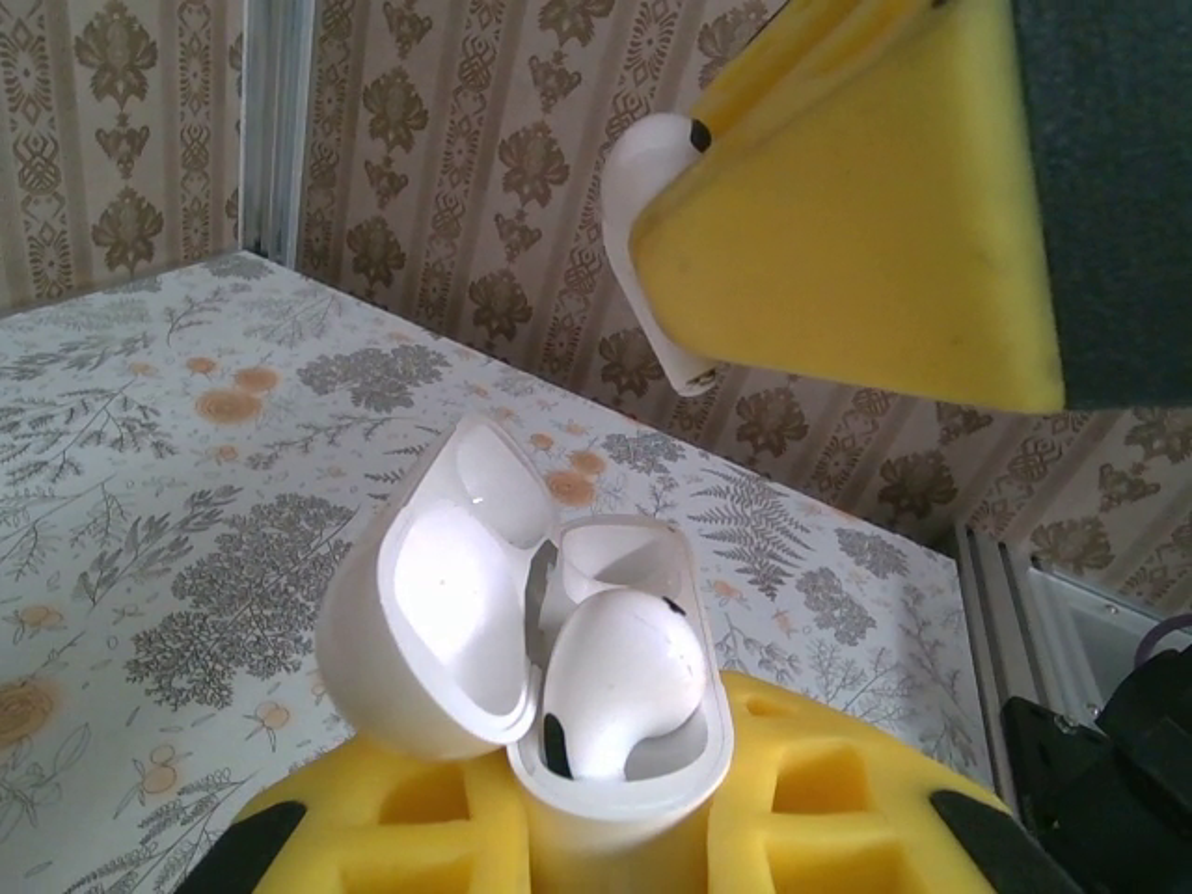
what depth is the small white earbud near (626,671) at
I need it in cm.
6

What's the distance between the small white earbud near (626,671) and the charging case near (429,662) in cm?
2

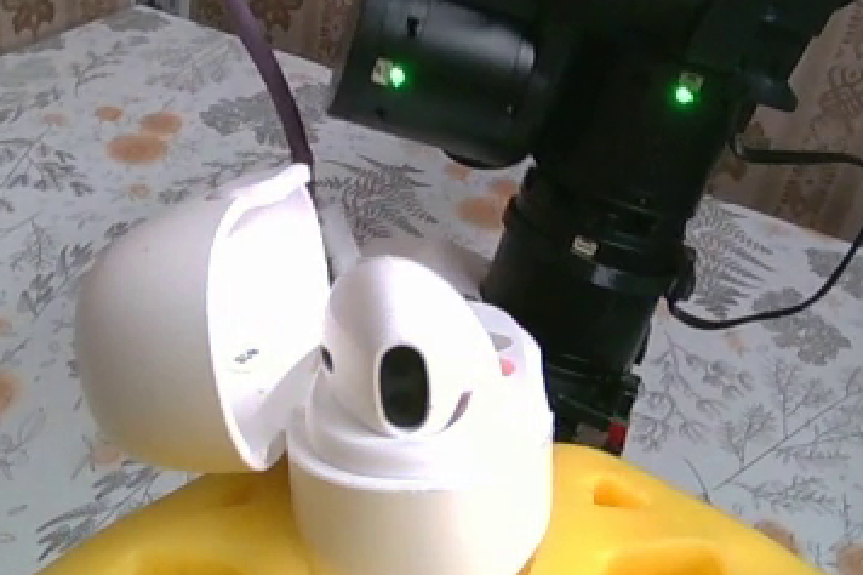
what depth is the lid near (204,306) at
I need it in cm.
7

